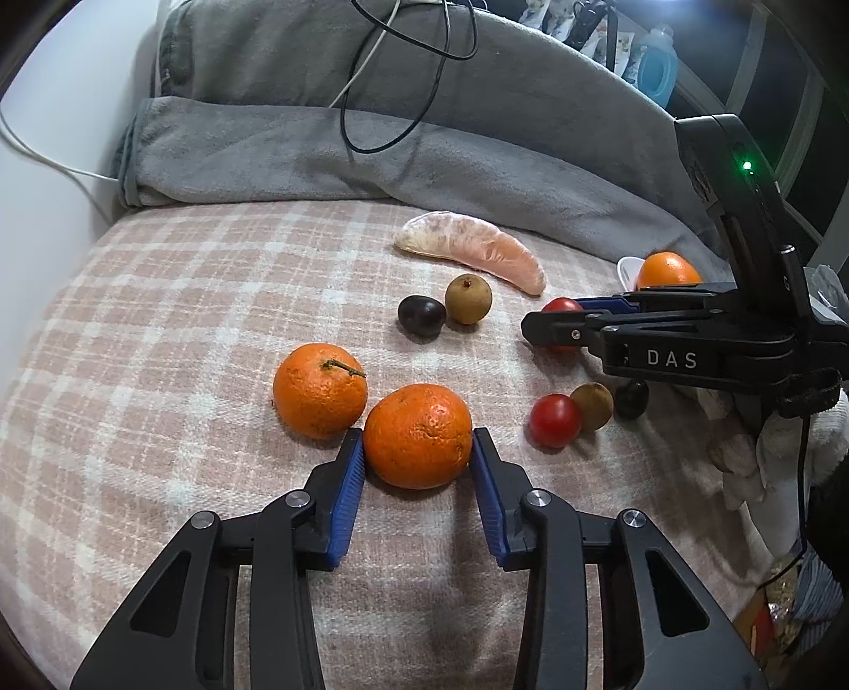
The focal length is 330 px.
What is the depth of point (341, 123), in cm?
22.0
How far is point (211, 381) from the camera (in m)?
0.12
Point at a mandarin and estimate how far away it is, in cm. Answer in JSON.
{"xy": [418, 436], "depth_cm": 10.2}
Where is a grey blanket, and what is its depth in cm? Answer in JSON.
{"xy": [372, 160], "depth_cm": 22.7}
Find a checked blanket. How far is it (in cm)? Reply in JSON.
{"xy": [159, 329], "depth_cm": 13.1}
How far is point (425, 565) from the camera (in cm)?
9.8
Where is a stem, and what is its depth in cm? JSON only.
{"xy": [332, 362], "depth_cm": 11.1}
